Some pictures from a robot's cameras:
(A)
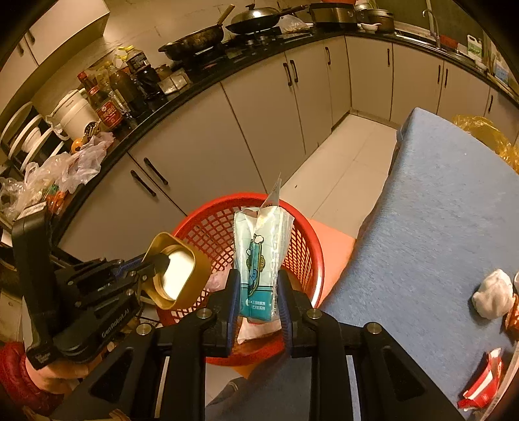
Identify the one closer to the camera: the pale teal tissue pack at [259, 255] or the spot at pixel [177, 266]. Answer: the pale teal tissue pack at [259, 255]
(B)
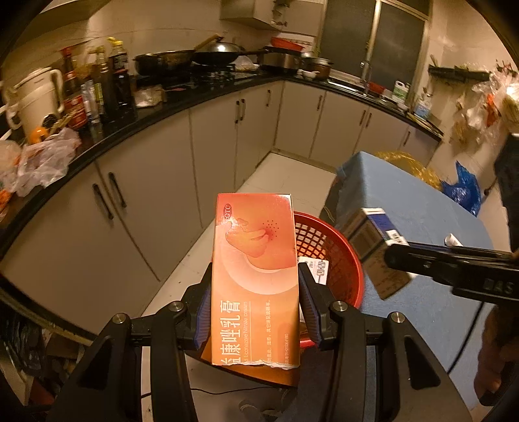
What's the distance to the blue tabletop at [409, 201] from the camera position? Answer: 16.1 inches
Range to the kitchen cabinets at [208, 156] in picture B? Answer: 34.4 inches
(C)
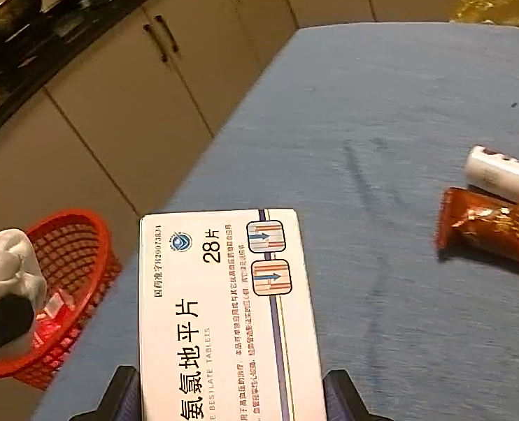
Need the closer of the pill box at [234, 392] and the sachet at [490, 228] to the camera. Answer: the pill box
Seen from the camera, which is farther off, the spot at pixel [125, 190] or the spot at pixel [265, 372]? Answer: the spot at pixel [125, 190]
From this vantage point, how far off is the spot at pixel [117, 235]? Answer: 43.6 inches
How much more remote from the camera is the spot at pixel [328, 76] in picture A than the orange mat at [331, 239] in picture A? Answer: 22.4 inches
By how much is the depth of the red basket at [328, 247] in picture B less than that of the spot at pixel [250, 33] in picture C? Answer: 47.3 inches
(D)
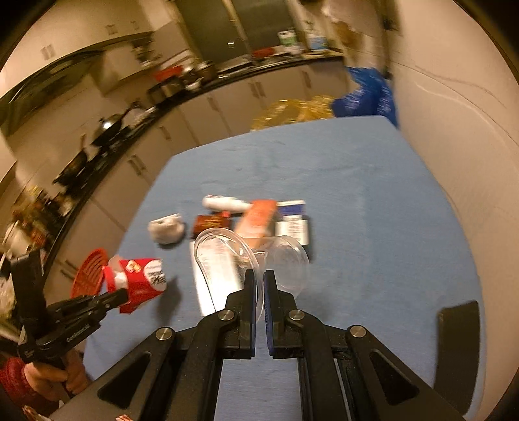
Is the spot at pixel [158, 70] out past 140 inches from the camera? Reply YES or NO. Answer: NO
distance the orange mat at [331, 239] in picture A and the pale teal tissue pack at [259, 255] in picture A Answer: 11.5 inches
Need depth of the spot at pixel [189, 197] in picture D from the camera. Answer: 17.3 inches
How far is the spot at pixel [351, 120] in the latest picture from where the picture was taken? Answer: 17.7 inches
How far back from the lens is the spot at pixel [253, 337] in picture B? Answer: 3.3 inches
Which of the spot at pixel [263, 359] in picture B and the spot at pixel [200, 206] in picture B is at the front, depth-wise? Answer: the spot at pixel [263, 359] in picture B
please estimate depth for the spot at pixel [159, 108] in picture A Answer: 18.3 inches
